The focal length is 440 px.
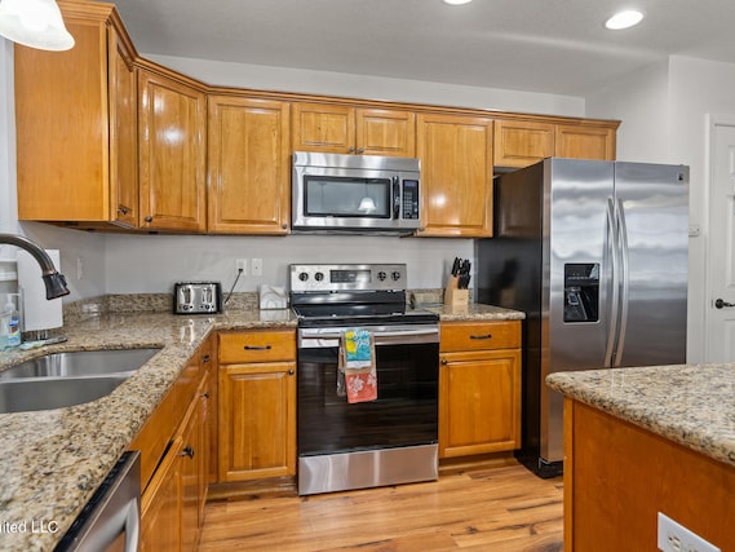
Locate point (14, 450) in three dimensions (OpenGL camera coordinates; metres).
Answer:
(-0.55, -0.27, -0.67)

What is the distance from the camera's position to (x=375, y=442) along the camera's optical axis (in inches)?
89.0

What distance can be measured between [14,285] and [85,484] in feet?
4.67

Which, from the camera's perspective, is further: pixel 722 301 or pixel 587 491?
pixel 722 301

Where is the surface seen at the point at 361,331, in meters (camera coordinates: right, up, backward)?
(-0.03, -0.28, -2.20)

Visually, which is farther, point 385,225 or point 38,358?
point 385,225

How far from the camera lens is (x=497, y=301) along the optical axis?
2815mm

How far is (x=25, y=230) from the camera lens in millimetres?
1664

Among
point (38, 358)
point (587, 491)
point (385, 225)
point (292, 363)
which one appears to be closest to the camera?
point (587, 491)

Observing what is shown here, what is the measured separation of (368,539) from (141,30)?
2.75 metres

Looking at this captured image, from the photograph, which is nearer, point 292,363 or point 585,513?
point 585,513

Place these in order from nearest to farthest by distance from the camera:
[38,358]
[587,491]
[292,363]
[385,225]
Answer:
[587,491], [38,358], [292,363], [385,225]

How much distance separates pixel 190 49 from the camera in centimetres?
253

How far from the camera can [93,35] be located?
1.65m

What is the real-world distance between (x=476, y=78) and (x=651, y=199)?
1350mm

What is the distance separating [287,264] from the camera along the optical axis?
2803 mm

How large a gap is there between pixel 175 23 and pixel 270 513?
2492 millimetres

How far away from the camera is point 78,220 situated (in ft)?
5.45

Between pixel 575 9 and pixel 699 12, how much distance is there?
63 cm

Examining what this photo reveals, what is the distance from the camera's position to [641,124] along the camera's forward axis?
112 inches

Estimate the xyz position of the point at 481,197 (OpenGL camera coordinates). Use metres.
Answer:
(0.72, 0.50, -2.80)

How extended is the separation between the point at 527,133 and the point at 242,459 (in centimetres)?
257

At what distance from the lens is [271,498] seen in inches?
85.5
